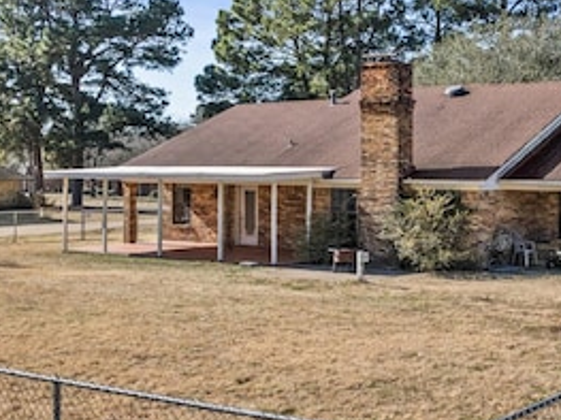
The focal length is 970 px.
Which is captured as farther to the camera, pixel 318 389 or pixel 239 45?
pixel 239 45

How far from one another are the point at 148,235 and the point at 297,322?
766 inches

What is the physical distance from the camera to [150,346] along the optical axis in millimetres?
13147

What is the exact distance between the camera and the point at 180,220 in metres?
32.5

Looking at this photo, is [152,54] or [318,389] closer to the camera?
[318,389]

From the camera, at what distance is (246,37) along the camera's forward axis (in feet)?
183

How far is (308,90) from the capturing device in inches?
2078

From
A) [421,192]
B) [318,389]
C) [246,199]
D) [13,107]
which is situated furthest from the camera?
[13,107]

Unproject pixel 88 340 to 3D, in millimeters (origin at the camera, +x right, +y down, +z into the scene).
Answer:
(-2623, 1803, 13647)

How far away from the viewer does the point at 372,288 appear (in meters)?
19.6

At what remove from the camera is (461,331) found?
14095mm

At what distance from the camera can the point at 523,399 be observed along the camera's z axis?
9.56 m

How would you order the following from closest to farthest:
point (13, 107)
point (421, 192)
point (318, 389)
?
point (318, 389) → point (421, 192) → point (13, 107)

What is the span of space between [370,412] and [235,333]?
5176 mm

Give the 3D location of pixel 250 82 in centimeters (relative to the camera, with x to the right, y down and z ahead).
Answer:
(-159, -715, 5578)

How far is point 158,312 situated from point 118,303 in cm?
134

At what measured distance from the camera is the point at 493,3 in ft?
172

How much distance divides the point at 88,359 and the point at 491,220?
13539 millimetres

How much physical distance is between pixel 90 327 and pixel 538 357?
6704mm

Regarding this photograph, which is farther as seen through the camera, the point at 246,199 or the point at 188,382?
the point at 246,199

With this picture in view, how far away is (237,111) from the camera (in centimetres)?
3385

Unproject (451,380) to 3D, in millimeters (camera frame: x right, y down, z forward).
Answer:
(1906, 1908, 10656)

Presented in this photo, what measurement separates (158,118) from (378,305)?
129ft
